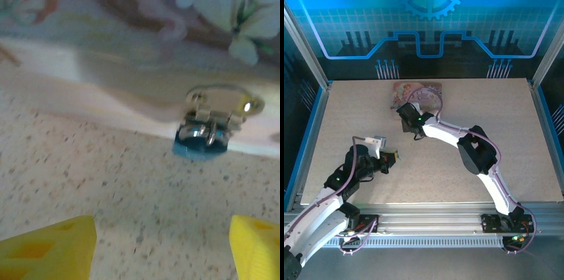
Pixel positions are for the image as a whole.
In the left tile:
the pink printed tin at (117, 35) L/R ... Left
